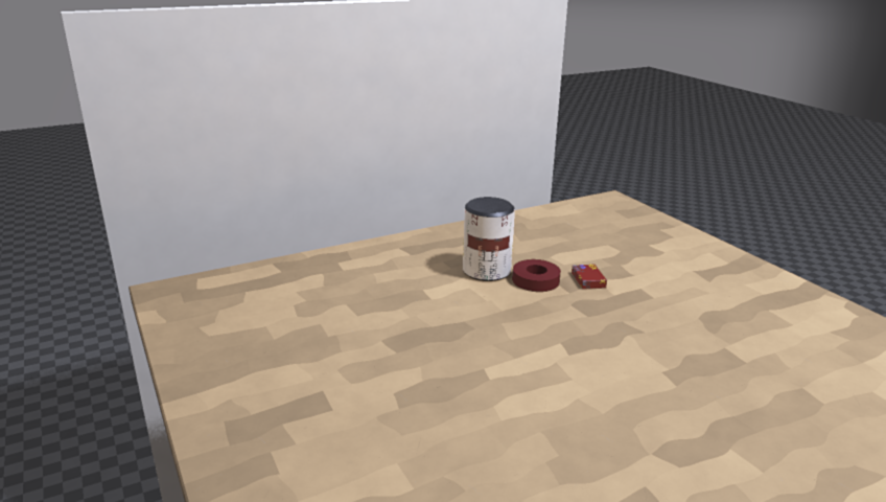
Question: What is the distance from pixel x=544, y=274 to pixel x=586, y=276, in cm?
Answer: 6

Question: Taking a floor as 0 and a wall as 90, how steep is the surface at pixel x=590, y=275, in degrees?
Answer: 1

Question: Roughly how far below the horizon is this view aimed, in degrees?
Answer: 25

